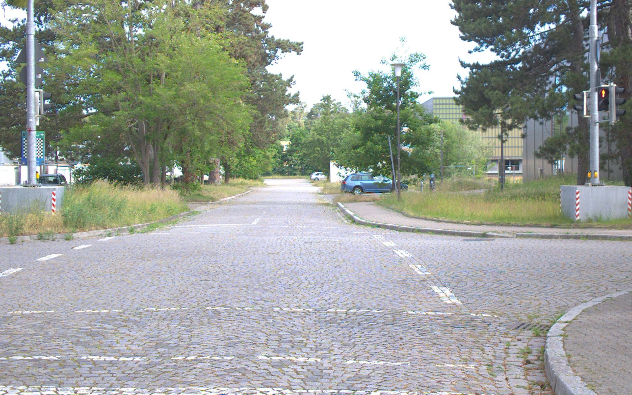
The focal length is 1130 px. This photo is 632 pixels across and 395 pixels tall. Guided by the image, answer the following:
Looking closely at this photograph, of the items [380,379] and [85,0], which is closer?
[380,379]

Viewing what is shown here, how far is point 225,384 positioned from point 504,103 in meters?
34.5

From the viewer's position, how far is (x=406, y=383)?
834cm

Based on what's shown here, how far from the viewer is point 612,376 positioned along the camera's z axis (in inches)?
323

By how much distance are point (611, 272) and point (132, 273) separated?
23.2 feet

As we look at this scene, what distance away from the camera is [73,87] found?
6335cm

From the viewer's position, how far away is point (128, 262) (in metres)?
18.5

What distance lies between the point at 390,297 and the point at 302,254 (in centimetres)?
638

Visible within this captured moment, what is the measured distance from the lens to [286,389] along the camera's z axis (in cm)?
808

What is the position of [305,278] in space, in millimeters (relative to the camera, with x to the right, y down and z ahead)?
(-109, 1145, 15275)

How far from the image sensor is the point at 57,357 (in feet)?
30.0

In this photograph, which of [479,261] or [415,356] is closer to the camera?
[415,356]

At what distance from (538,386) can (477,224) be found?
22.5m

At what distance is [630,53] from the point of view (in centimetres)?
3866

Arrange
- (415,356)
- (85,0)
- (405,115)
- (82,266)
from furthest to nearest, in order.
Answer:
1. (85,0)
2. (405,115)
3. (82,266)
4. (415,356)

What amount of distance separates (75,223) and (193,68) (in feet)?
106

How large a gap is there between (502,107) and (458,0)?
6051mm

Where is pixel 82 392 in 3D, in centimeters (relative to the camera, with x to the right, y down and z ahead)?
(-163, 139, 793)

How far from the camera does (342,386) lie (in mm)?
8226

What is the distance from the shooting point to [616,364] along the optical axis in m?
8.68

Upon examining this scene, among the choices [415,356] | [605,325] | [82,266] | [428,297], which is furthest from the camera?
[82,266]

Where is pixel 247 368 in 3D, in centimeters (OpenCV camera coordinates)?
(-52, 135, 877)
